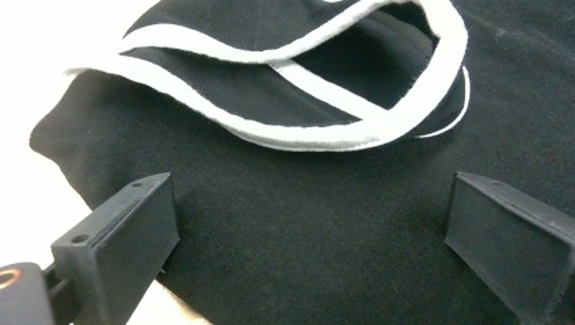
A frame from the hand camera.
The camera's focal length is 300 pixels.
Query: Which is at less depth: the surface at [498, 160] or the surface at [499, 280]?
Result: the surface at [499, 280]
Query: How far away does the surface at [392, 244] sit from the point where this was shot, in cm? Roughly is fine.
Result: about 9 centimetres
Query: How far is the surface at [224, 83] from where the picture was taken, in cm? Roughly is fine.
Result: about 13 centimetres
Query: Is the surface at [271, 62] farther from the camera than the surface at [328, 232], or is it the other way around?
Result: the surface at [271, 62]
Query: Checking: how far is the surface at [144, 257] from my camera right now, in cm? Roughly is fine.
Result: about 7 centimetres
